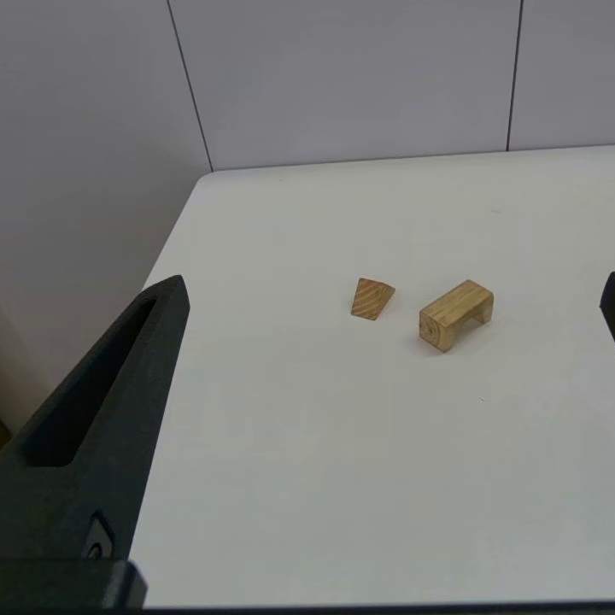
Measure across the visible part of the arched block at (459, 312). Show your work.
Actual span ≈ 6.8 cm
Endpoints: (423, 338), (490, 291)
Span in pixels = √((490 - 423)² + (338 - 291)²) = 82 px
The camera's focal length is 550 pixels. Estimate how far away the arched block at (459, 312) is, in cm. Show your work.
Depth = focal length × actual span / span in pixels = 550 × 6.8 / 82 = 45.6 cm
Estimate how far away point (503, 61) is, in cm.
65.8
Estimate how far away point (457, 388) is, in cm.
42.5
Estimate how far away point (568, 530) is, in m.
0.333
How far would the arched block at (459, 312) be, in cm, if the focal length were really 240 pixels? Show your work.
Depth = focal length × actual span / span in pixels = 240 × 6.8 / 82 = 19.9 cm
